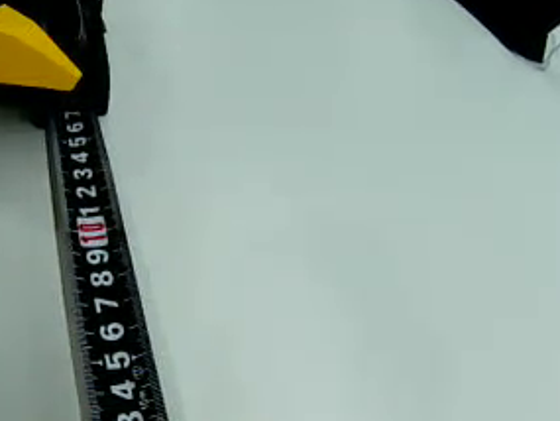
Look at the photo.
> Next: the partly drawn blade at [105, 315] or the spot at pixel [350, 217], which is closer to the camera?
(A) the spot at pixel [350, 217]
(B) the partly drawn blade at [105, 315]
B
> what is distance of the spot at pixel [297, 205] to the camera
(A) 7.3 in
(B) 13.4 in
A
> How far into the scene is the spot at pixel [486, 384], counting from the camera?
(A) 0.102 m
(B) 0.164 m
B
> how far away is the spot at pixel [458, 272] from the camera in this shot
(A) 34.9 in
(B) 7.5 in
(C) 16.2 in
B
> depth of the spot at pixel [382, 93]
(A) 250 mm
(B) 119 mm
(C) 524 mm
A
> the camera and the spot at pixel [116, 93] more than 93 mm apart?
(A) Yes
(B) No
A
